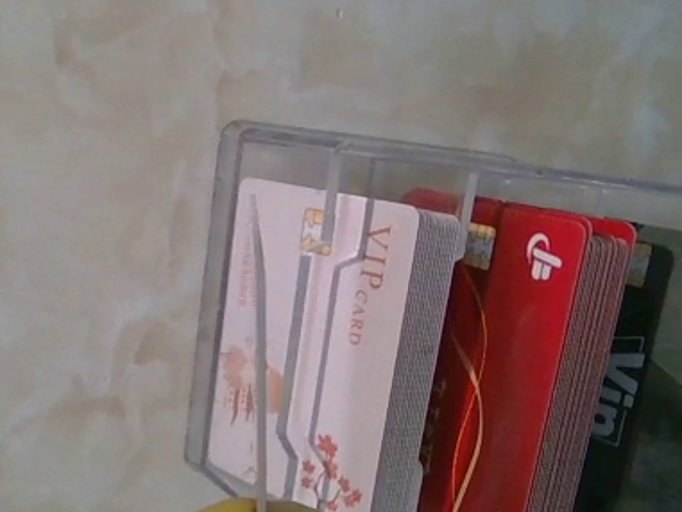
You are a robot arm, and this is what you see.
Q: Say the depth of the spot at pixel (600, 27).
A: About 23.7 cm.
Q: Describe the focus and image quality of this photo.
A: The image is somewhat soft and grainy, though the large lettering is still readable.
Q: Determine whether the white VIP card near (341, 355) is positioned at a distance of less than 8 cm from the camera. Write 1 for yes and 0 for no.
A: 0
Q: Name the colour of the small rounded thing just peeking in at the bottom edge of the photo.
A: Yellow
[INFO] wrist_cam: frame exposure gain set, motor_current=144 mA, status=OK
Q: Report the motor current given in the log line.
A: 144 mA
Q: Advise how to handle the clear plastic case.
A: Grip it gently by its outer sides and keep it steady so the plastic doesn't crack and the cards don't spill.
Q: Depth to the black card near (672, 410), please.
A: Looks like 18.3 cm.
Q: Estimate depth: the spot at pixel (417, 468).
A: I'd say 18.1 cm.
